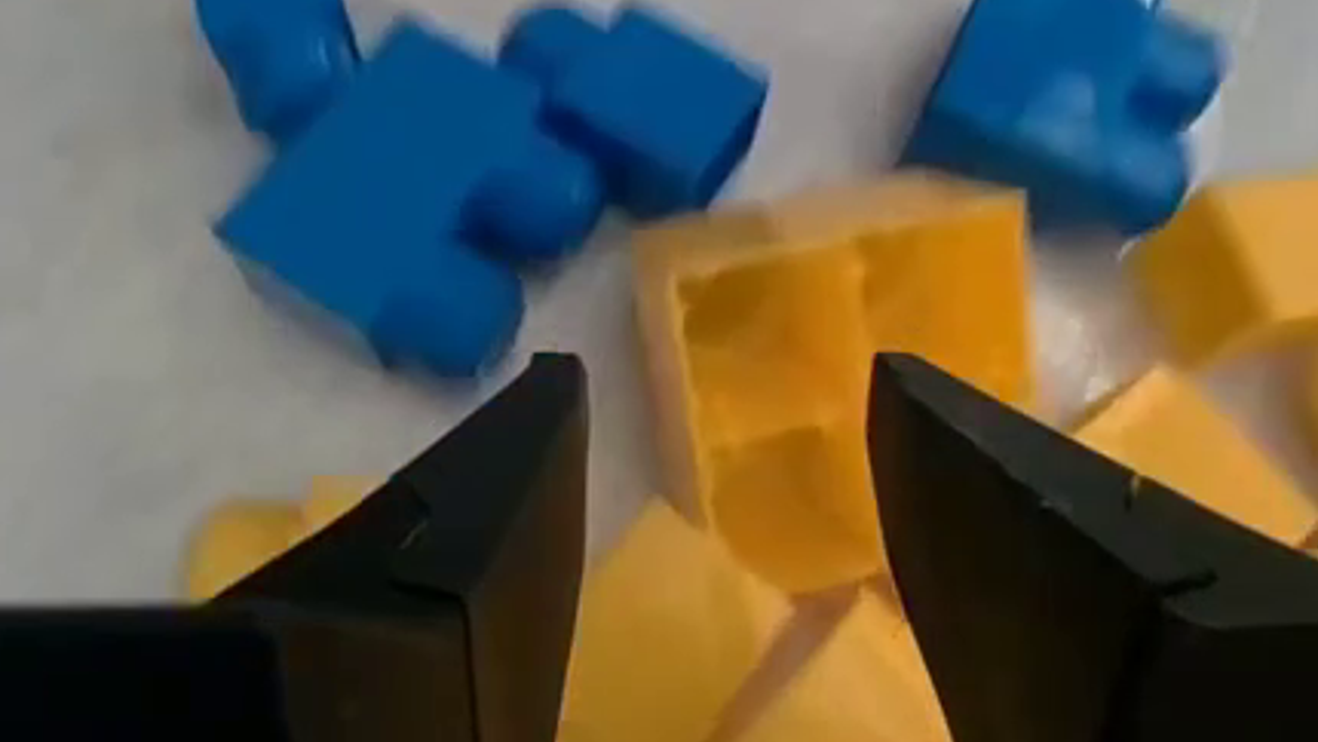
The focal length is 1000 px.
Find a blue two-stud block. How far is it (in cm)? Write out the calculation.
Pixel: (654, 99)
Endpoints: (506, 33), (734, 165)
Size in the image = √((734 − 506)² + (165 − 33)²) = 263 px
True size ≈ 5.9 cm
Depth = focal length × true size ÷ size in the image = 1000 × 5.9 ÷ 263 = 22.4 cm
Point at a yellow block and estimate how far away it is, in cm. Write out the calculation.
Pixel: (792, 286)
Endpoints: (821, 193), (879, 572)
Size in the image = √((879 − 821)² + (572 − 193)²) = 383 px
True size ≈ 6.9 cm
Depth = focal length × true size ÷ size in the image = 1000 × 6.9 ÷ 383 = 18.0 cm
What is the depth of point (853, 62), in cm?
25.6
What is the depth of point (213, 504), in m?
0.199
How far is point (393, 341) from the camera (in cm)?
19.3
